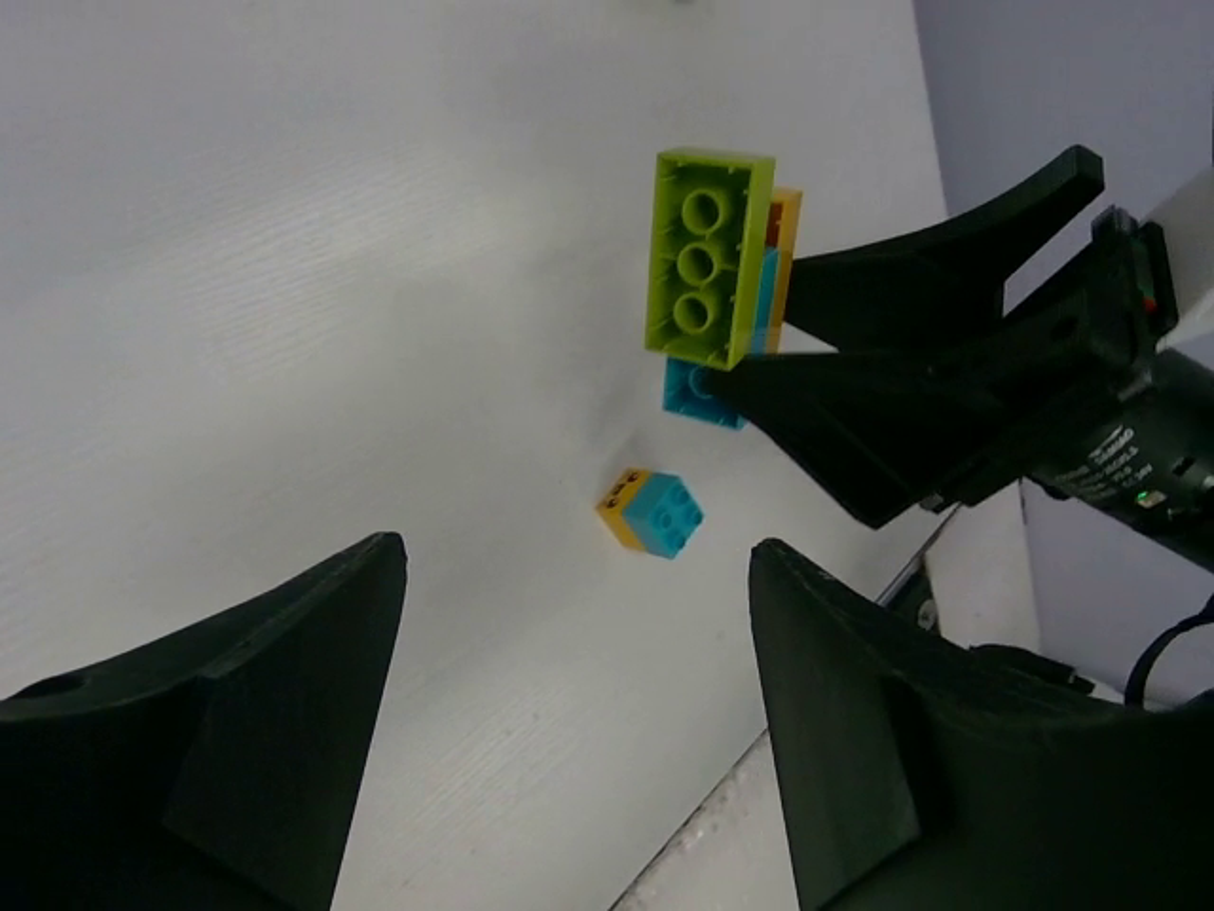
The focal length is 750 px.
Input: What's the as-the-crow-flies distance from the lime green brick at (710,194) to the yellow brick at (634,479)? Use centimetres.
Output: 20.0 cm
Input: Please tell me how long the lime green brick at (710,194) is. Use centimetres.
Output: 6.3 cm
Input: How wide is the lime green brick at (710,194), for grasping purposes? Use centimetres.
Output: 3.5 cm
